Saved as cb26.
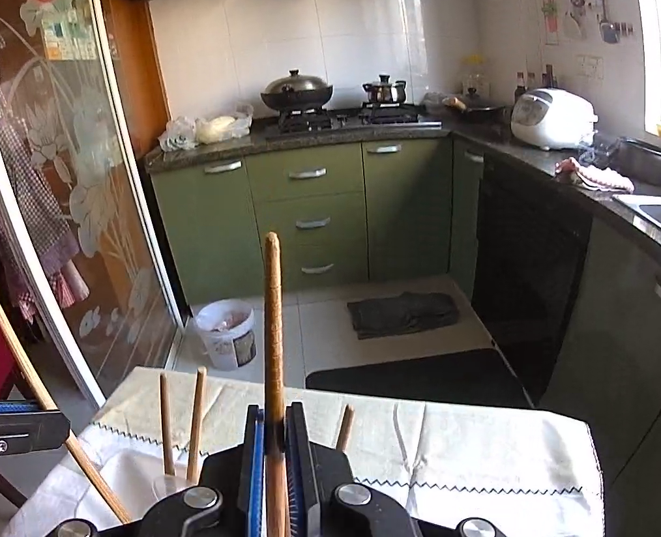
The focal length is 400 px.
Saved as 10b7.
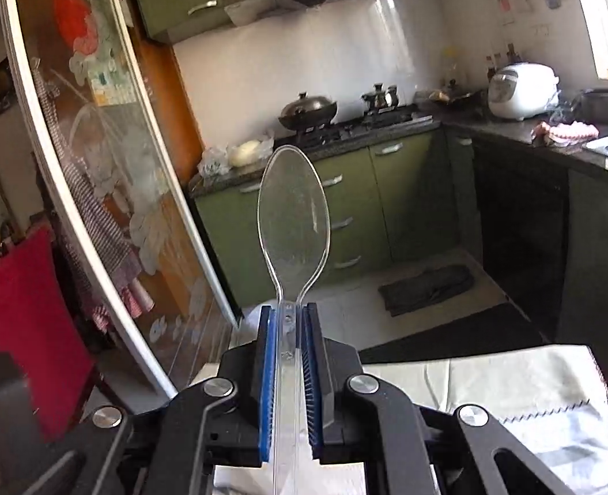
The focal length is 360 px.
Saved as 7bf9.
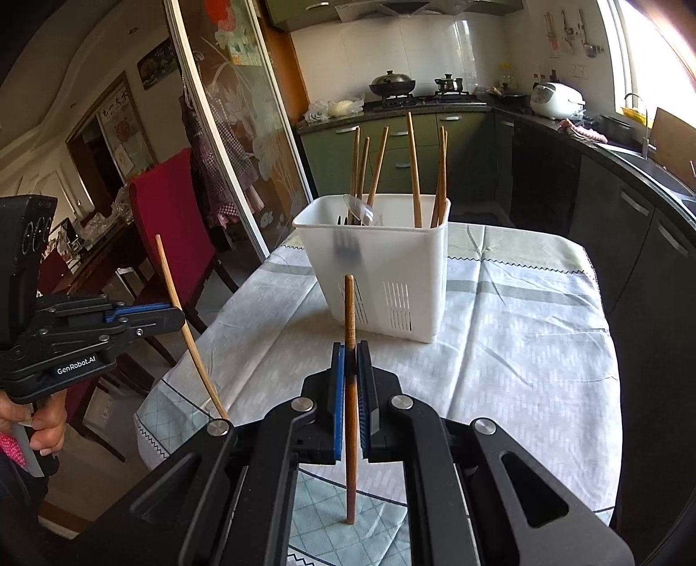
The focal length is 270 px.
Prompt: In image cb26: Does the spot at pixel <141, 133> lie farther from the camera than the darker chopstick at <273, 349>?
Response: Yes.

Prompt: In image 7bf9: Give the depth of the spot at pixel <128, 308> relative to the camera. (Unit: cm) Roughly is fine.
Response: ~14 centimetres.

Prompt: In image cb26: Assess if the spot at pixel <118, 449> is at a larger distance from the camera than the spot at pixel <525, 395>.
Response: No.

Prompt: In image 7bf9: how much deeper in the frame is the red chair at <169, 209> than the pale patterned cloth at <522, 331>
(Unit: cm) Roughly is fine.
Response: ~61 centimetres.

